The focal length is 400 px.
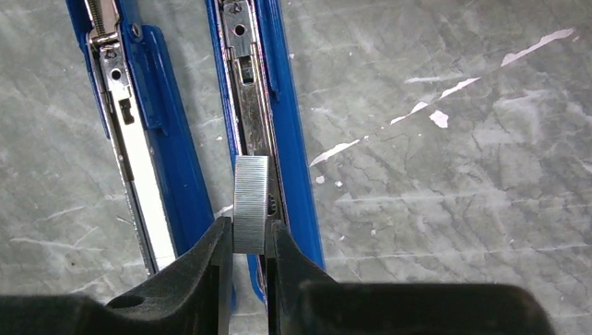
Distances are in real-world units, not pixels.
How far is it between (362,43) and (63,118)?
0.15m

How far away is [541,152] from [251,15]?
5.54 inches

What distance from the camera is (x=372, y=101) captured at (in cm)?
18.5

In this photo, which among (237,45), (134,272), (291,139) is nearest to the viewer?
(237,45)

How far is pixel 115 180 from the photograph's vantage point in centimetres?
19.7

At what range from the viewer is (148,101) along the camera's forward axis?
0.17 m

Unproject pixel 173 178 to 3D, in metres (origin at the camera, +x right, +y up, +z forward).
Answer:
(-0.057, -0.005, 0.182)

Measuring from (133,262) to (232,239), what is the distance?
0.328 feet

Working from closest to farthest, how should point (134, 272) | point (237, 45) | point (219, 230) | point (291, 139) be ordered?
point (219, 230), point (237, 45), point (291, 139), point (134, 272)

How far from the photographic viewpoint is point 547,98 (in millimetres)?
182

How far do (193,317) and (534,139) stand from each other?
6.95 inches

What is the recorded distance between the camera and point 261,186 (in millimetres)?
145

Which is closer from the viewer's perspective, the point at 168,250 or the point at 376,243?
the point at 168,250

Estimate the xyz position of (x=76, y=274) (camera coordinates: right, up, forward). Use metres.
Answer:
(-0.119, -0.058, 0.206)

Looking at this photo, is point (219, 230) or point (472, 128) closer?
point (219, 230)

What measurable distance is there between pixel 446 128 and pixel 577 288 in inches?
3.88

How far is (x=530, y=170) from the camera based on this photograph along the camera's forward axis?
18.7cm

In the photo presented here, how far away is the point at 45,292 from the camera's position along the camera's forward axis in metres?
0.21

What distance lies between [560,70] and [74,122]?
226 millimetres

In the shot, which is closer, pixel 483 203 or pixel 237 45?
pixel 237 45

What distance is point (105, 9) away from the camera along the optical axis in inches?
6.32

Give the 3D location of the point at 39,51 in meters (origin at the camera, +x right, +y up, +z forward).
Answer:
(-0.127, 0.057, 0.189)

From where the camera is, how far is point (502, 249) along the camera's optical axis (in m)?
0.19
